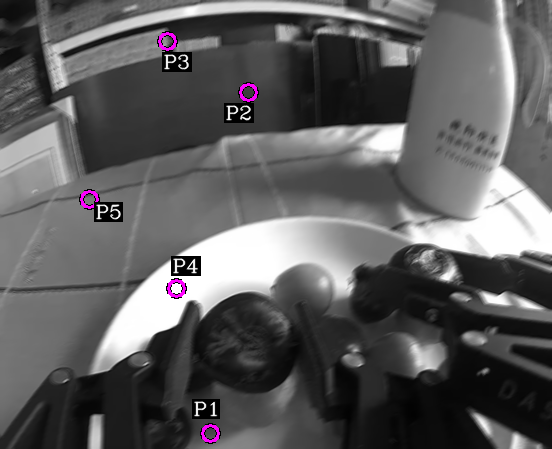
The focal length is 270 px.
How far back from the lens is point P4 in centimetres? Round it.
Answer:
Around 17 centimeters
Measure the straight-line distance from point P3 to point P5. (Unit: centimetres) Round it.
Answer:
Around 77 centimeters
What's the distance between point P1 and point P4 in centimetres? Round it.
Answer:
Around 10 centimeters
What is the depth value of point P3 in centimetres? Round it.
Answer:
Around 74 centimeters
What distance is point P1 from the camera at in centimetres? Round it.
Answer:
Around 11 centimeters
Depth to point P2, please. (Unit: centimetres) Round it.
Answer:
Around 88 centimeters
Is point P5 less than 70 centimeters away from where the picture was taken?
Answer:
Yes
